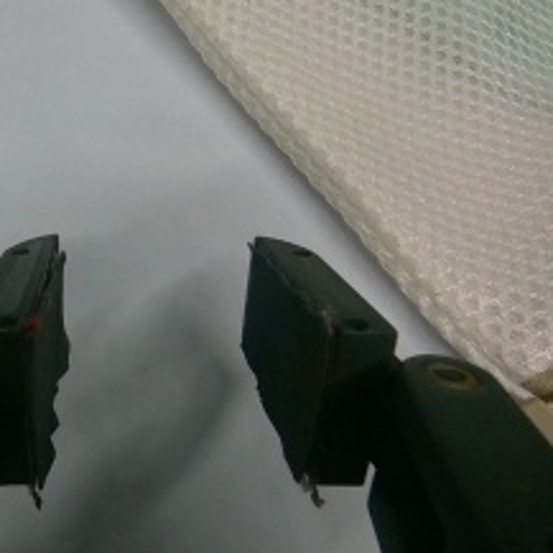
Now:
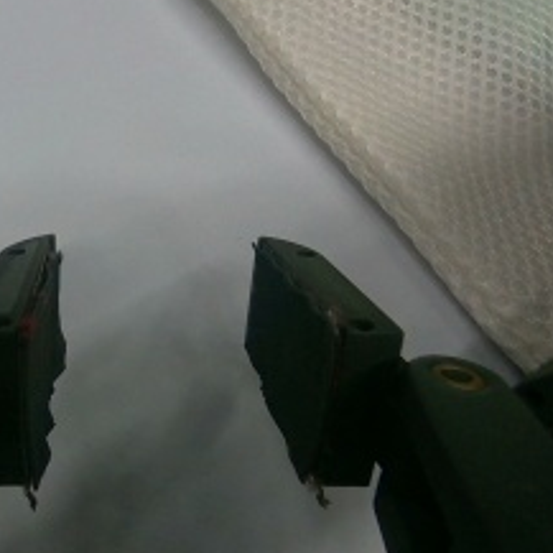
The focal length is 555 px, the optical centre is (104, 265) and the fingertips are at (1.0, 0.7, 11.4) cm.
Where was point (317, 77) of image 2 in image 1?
[258, 68]
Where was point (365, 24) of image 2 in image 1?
[309, 10]
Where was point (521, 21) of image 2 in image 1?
[470, 1]
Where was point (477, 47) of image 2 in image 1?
[426, 29]
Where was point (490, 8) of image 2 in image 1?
out of view
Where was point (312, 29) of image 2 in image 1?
[252, 17]
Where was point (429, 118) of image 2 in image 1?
[377, 106]
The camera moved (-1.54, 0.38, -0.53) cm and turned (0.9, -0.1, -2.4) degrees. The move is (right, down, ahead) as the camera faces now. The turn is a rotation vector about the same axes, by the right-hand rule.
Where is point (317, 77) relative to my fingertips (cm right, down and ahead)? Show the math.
Same point in image 1: (258, 68)
Lens distortion: small
Corrected for the turn = (258, 68) rotated by (-0.9, 0.1, 2.4) degrees = (266, 84)
Parallax in x = 266 − 317 = -51 px
Pixels from centre = 266 − 104 = 162 px
Depth = (focal length × move right − pixels from centre × move ahead) / parallax = (555 × (-1.54) − 162 × (-0.53)) / (-51) = (-854.7 − (-85.86)) / (-51) = -768.84 / (-51) = 15.1 cm
Right of the camera = (x − centre x) × depth / focal length = (317 − 104) × 15.1 / 555 = 5.8 cm
Down from the camera = (y − centre y) × depth / focal length = (77 − 265) × 15.1 / 555 = -5.1 cm
From the fingertips = (right, down, depth) − fingertips = (5.8, -5.1, 15.1) − (1.0, 0.7, 11.4) = (4.8, -5.8, 3.7) cm
Between the fingers? no
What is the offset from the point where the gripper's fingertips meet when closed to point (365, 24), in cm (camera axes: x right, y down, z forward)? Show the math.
Same point in image 1: (309, 10)
Lens distortion: small
Corrected for the turn = (309, 10) rotated by (-0.9, 0.1, 2.4) degrees = (319, 29)
Parallax in x = 319 − 365 = -46 px
Pixels from centre = 319 − 104 = 215 px
Depth = (focal length × move right − pixels from centre × move ahead) / parallax = (555 × (-1.54) − 215 × (-0.53)) / (-46) = (-854.7 − (-113.95)) / (-46) = -740.75 / (-46) = 16.1 cm
Right of the camera = (x − centre x) × depth / focal length = (365 − 104) × 16.1 / 555 = 7.6 cm
Down from the camera = (y − centre y) × depth / focal length = (24 − 265) × 16.1 / 555 = -7.0 cm
From the fingertips = (right, down, depth) − fingertips = (7.6, -7.0, 16.1) − (1.0, 0.7, 11.4) = (6.6, -7.7, 4.7) cm
Between the fingers? no
